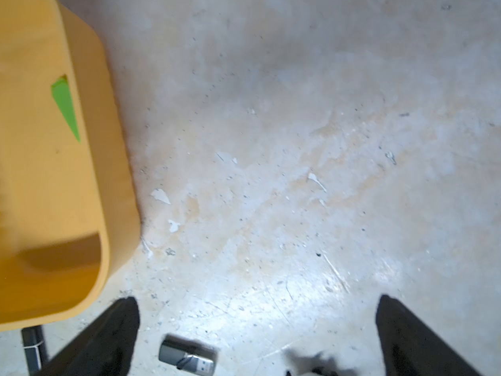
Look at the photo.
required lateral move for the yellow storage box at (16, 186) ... left
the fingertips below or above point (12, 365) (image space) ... above
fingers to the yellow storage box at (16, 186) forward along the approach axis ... 16.7 cm
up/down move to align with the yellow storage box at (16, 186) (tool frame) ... down 5.1 cm
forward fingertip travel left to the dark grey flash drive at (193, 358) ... 8.3 cm
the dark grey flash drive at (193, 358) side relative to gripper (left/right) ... left
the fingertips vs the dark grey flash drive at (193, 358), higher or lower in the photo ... higher
